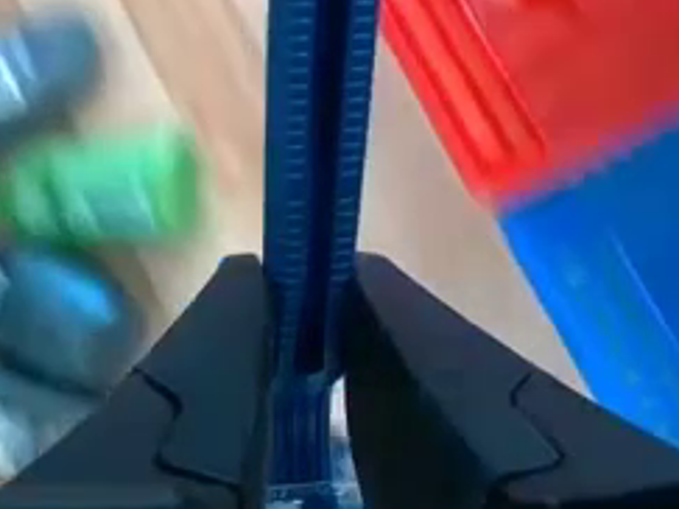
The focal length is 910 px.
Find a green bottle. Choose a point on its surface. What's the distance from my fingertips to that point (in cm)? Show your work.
Where the fingertips would meet: pixel (324, 310), depth ≈ 10.9 cm
Green bottle: pixel (107, 188), depth ≈ 33.7 cm
Forward = object depth - fingertip depth = 33.7 - 10.9 = 22.8 cm
Right of the fingertips ≈ -5.8 cm
Down from the fingertips ≈ -0.6 cm
Total distance = sqrt(forward^2 + right^2 + down^2) = sqrt(22.8^2 + (-5.8)^2 + (-0.6)^2) = 23.5 cm
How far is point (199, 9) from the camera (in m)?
0.353
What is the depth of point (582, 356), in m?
0.217
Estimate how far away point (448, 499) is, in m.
0.069
